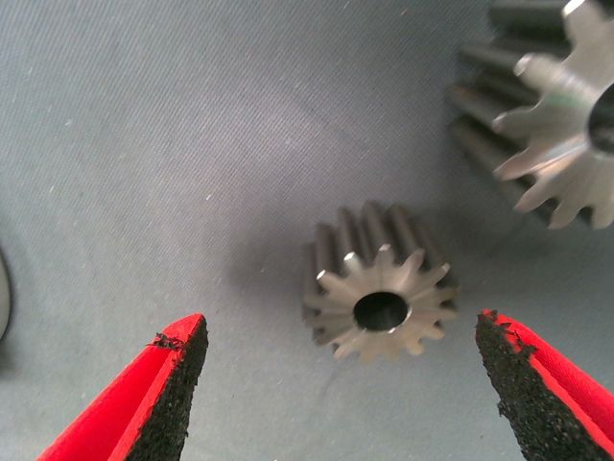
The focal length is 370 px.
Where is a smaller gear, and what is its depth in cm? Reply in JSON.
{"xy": [382, 281], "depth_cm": 9.5}
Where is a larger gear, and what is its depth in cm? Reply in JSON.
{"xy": [537, 115], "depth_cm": 6.9}
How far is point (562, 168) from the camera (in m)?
0.07
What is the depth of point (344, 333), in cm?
10.5
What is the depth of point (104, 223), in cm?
11.1
